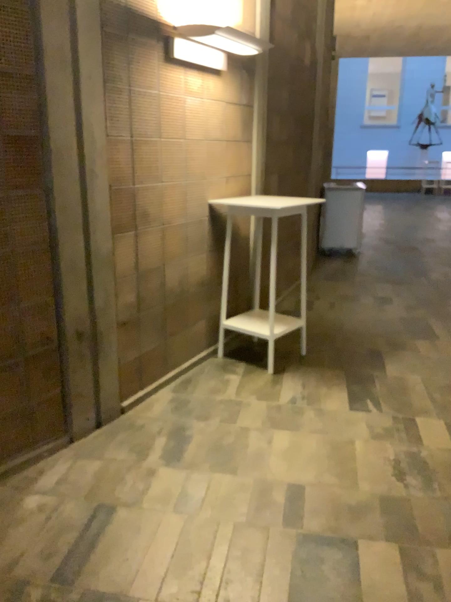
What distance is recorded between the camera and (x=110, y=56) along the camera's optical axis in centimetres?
252

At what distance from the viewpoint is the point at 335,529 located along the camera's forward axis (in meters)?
2.09

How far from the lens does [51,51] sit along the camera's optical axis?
2213mm

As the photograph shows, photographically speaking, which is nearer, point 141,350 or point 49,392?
point 49,392

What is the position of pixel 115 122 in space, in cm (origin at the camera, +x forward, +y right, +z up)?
(260, -57, 89)

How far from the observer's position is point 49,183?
2314 millimetres

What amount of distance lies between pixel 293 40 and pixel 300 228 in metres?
2.11

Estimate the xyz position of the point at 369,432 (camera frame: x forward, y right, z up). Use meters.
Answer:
(2.80, 0.80, -0.77)

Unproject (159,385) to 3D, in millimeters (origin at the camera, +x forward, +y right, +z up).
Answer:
(3258, -419, -589)

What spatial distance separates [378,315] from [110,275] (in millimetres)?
2865

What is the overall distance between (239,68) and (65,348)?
2388 mm

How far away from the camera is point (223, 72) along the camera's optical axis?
342 cm

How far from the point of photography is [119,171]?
2682mm

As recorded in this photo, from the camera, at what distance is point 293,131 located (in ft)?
15.7

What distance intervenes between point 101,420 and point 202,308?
117cm

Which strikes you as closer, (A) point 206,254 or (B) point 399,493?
(B) point 399,493

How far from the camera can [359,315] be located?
4.71m

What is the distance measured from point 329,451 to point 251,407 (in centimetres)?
60

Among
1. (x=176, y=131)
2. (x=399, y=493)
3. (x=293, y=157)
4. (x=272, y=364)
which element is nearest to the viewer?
(x=399, y=493)

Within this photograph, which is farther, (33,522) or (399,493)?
(399,493)

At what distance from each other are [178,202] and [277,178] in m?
1.60

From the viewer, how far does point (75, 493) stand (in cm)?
229

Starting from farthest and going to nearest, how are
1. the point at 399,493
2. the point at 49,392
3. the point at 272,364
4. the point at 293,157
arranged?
the point at 293,157 > the point at 272,364 > the point at 49,392 > the point at 399,493
